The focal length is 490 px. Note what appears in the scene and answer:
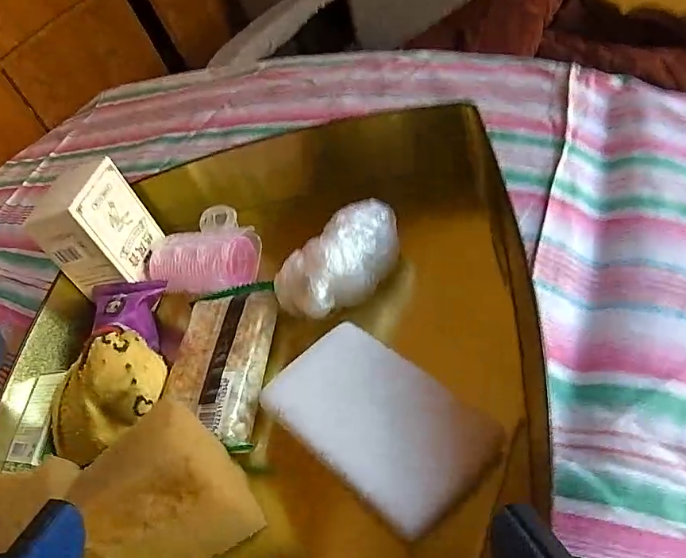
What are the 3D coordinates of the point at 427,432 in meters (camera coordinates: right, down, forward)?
(0.033, 0.058, 0.179)

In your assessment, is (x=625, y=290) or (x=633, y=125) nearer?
(x=625, y=290)

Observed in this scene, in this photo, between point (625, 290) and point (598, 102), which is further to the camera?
point (598, 102)

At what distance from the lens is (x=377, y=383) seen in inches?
7.91

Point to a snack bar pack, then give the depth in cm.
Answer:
(229,364), 22.8 cm

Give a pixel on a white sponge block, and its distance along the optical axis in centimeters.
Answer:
(380, 428), 18.5 centimeters

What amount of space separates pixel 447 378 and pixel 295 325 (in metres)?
0.085

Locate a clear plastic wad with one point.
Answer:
(341,257)

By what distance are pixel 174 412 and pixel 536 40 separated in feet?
1.675

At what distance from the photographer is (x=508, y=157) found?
1.017 feet

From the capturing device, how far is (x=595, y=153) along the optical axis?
12.02 inches

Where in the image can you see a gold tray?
(515,296)

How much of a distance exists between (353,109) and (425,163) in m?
0.133

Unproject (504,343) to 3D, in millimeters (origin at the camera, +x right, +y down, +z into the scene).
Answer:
(77, 29, 223)

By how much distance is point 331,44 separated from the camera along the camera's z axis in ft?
3.276

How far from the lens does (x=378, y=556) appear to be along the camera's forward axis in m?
0.173

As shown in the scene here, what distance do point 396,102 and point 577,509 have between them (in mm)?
337

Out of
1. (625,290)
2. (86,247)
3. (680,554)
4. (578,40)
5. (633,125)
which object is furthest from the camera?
(578,40)

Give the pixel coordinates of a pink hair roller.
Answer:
(206, 261)

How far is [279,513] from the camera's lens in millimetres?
197

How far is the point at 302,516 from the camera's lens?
0.636 ft

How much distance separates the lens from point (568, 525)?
160 mm
